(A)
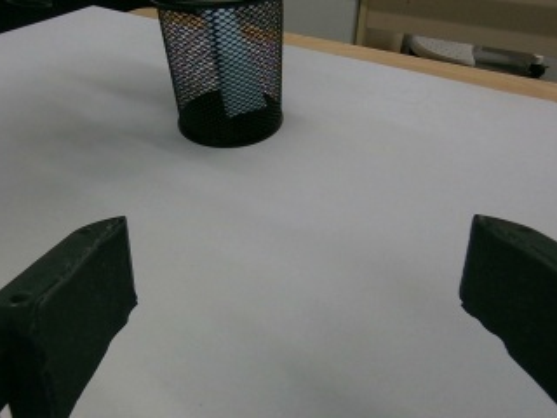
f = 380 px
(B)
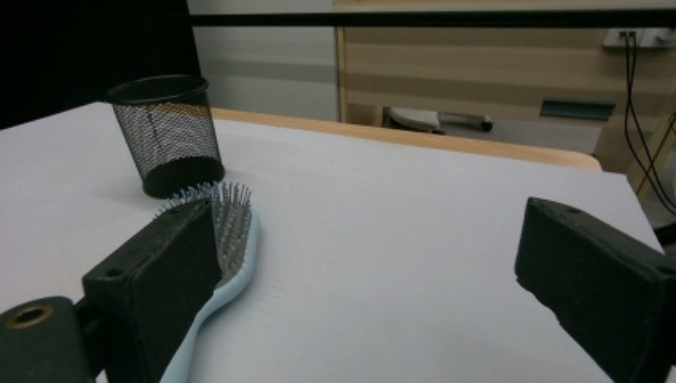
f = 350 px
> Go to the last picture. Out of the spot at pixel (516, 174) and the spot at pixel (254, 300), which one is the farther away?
The spot at pixel (516, 174)
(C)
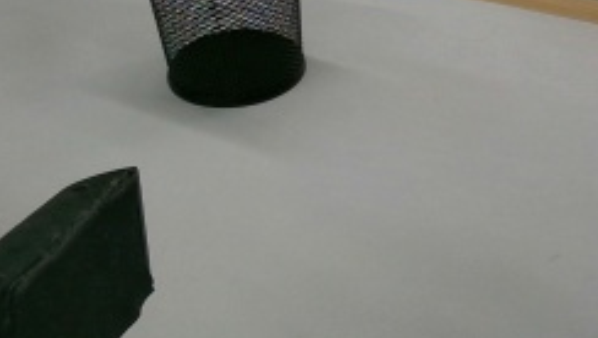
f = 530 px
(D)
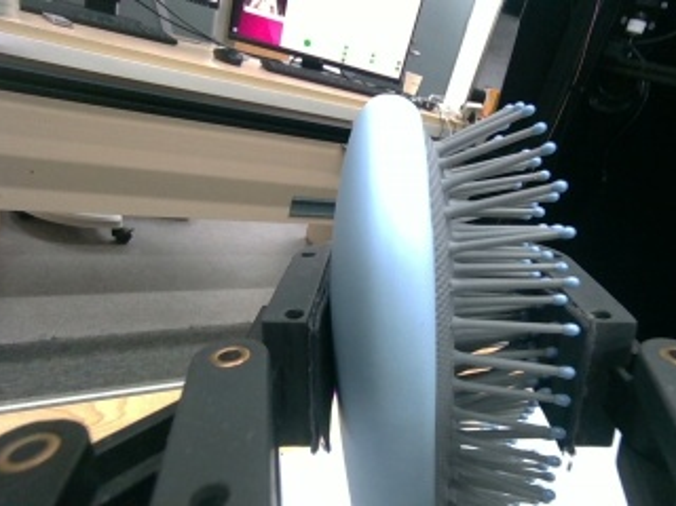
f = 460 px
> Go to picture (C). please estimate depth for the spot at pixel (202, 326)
About 7.5 inches
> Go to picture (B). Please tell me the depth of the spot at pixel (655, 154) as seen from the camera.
About 46.4 inches
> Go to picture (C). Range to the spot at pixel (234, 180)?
About 9.8 inches
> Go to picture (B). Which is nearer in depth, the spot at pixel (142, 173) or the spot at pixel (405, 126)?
The spot at pixel (142, 173)
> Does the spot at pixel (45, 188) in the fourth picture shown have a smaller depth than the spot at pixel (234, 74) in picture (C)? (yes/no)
No
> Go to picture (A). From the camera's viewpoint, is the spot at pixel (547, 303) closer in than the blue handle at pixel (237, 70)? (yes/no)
Yes
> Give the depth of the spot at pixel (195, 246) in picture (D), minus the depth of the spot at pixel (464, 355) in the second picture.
67.1 inches
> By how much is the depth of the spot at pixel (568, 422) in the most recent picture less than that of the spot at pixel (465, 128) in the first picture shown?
8.4 inches
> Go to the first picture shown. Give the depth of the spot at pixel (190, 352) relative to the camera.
About 6.3 inches
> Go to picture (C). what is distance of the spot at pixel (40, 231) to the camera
About 2.9 inches
